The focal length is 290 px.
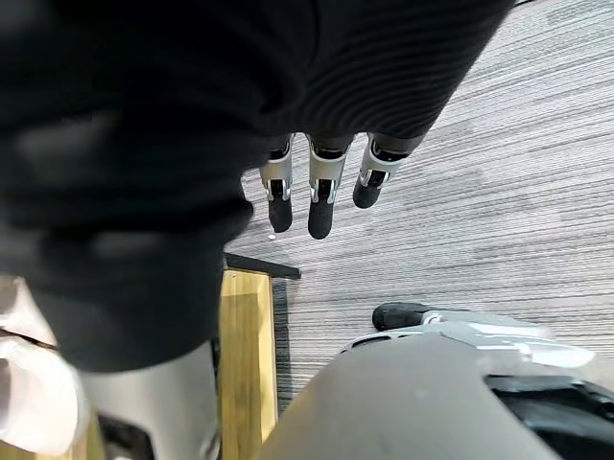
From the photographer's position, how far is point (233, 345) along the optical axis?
1.955 feet

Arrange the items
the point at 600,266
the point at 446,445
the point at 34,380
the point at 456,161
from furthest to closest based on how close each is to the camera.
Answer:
the point at 456,161
the point at 600,266
the point at 34,380
the point at 446,445

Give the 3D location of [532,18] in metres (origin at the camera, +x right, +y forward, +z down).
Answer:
(0.428, 0.518, -0.411)

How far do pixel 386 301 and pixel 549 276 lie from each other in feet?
0.847

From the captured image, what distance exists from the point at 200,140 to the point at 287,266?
58.3 cm

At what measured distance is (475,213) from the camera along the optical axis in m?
0.514

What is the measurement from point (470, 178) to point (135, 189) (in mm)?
598

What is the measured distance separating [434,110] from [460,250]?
50.2 centimetres

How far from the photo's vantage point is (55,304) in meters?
0.046

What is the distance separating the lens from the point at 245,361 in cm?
57.8

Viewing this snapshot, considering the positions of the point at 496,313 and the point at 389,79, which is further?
the point at 496,313

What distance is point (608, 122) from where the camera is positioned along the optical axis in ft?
1.459

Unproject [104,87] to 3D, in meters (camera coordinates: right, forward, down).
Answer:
(-0.025, 0.037, -0.020)

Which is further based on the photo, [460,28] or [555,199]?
[555,199]

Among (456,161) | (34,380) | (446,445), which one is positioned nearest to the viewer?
(446,445)

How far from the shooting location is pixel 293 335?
65.1cm

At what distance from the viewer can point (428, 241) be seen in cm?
54.3

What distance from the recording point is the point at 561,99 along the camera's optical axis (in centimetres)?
48.0

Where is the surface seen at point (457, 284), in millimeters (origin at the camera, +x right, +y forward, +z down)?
(278, 511, 75)

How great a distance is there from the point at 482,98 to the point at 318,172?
565 millimetres

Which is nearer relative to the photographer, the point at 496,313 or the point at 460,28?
the point at 460,28

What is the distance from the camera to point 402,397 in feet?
0.222

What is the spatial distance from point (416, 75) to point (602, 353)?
576 mm
